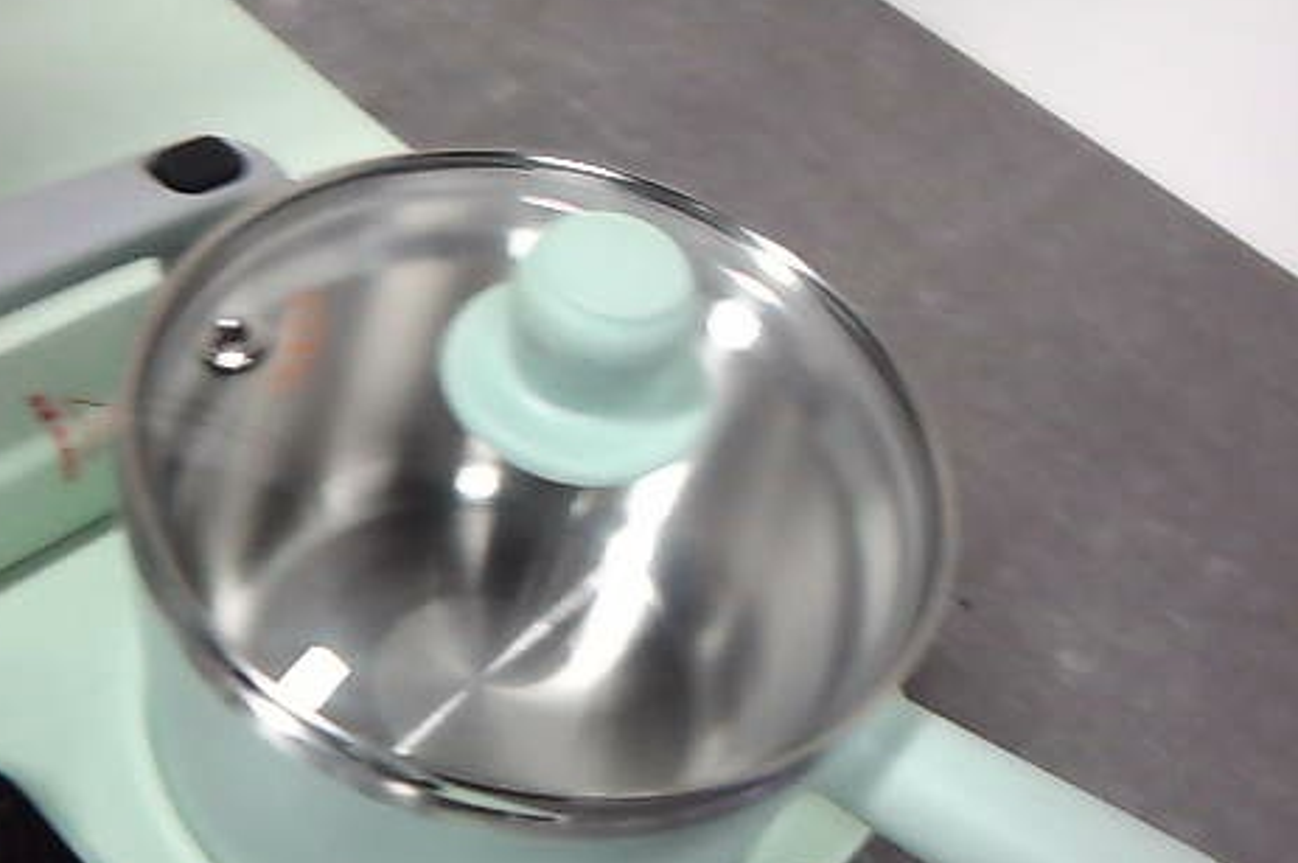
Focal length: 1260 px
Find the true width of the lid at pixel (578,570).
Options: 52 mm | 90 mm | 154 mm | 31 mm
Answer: 154 mm
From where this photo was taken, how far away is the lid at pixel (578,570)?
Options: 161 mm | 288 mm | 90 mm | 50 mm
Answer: 288 mm
